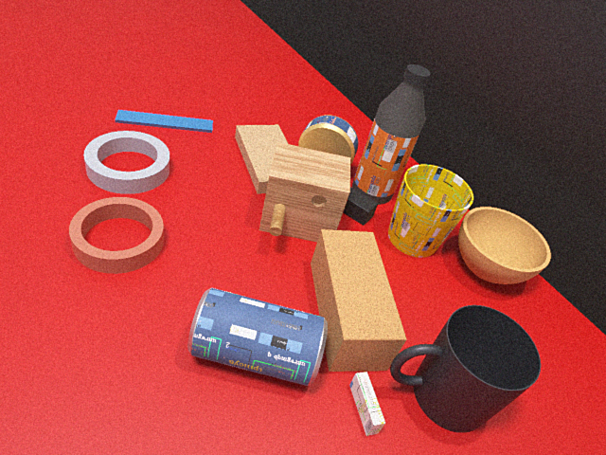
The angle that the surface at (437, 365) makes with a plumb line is 2 degrees.
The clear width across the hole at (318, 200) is 1.8 cm.
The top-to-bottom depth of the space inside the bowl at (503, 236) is 5.5 cm.
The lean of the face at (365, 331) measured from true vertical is 90 degrees.
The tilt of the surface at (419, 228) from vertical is 6 degrees.
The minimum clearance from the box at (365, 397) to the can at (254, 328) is 3.9 cm.
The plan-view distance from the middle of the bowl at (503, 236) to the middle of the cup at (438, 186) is 10.4 cm.
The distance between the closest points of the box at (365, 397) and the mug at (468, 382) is 2.1 cm.
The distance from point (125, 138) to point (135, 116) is 8.7 cm.
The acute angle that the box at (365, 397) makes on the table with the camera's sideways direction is 76 degrees.
